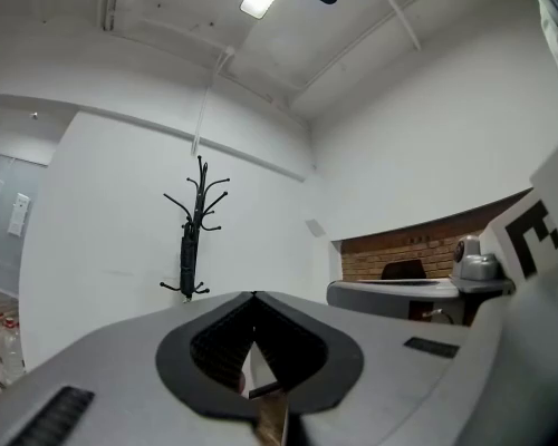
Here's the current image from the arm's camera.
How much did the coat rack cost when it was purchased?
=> The purchase price of the coat rack cannot be determined from the photo.
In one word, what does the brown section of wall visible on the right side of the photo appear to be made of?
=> Brick
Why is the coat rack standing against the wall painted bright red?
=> The coat rack is black, not bright red.
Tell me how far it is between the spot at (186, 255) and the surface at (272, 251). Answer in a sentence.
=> The segment joining the spot at (186, 255) and the surface at (272, 251) has a length of 0.93 meters.
